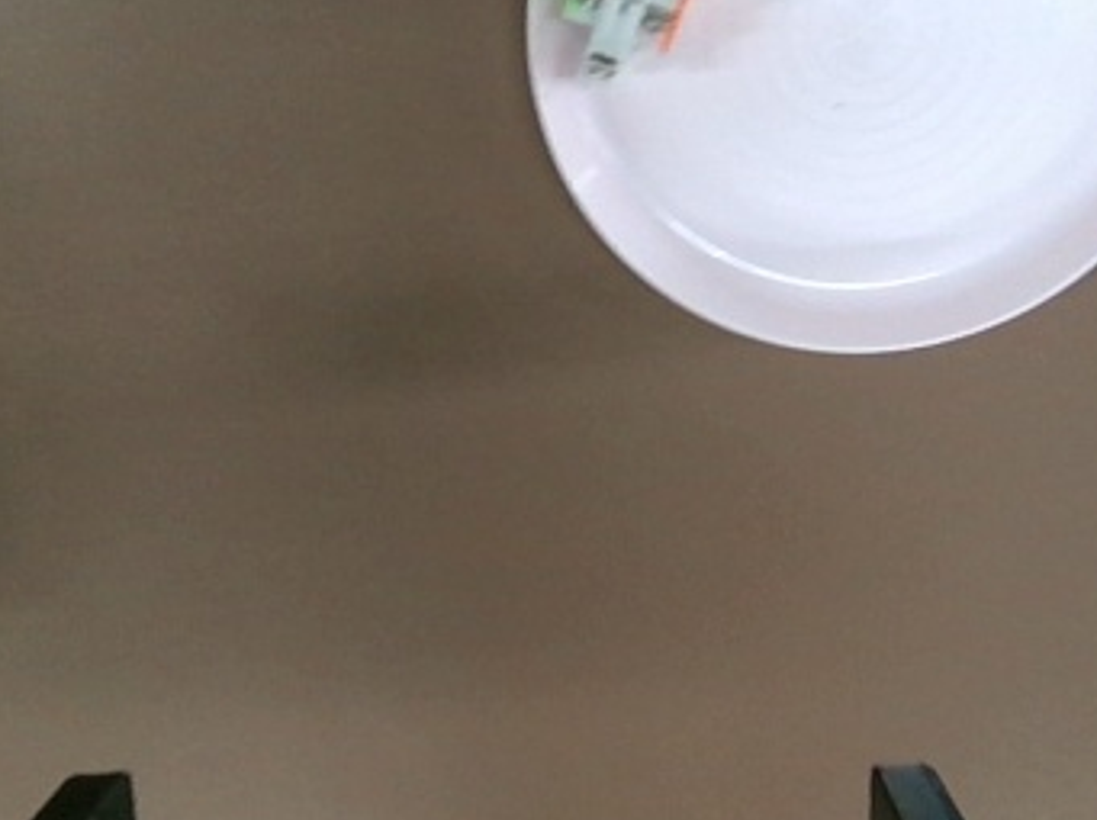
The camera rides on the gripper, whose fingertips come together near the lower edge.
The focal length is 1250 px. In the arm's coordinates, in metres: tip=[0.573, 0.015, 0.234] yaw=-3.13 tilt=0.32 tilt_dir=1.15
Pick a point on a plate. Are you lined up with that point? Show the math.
Plate: at (940, 78)
Spot straight below the gripper: (643, 245)
Error right in the picture ≈ 0.083 m
Error up in the picture ≈ 0.049 m
Picture right, in the arm's axes = (cos(yaw), sin(yaw)) = (cos(-3.13), sin(-3.13)) = (-1.000, -0.012)
Picture up, in the arm's axes = (-sin(yaw), cos(yaw)) = (0.012, -1.000)
Move = error right × picture right + error up × picture up = 0.083 × (-1.000, -0.012) + 0.049 × (0.012, -1.000) = (-0.082, -0.050) m
New position = tip + move = (0.573, 0.015) + (-0.082, -0.050) = (0.491, -0.035) m
Distance to move = √((-0.082)² + (-0.050)²) = 0.096 m
Lined up (within 0.02 m)? 0.096 ≥ 0.02, so no
